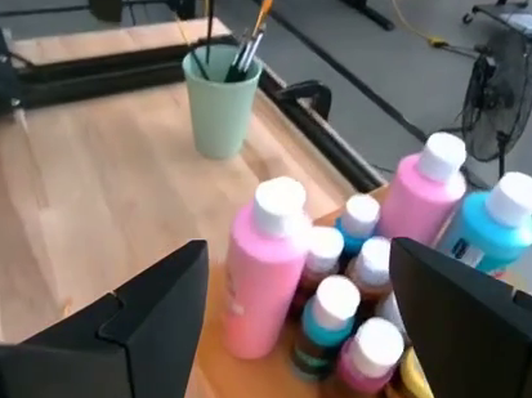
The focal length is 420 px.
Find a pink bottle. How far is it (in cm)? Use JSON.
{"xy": [272, 224], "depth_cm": 22.8}
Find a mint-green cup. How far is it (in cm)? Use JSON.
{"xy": [220, 99], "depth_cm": 42.5}
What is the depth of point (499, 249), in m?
0.27
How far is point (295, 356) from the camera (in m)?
0.31
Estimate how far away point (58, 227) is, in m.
0.39
